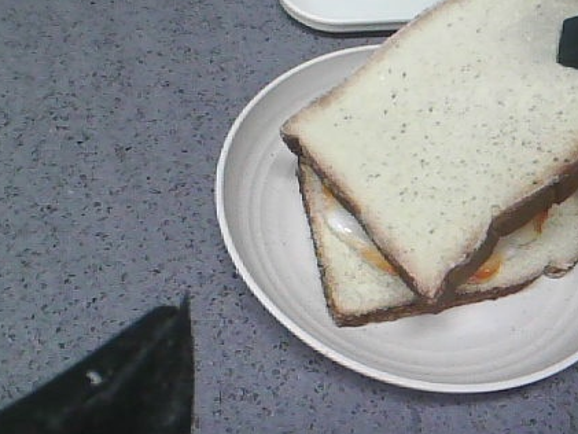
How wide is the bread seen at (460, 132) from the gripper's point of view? Roughly 11.0 centimeters
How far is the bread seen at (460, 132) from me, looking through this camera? Roughly 27.2 centimeters
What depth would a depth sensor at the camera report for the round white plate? Roughly 29.3 centimeters
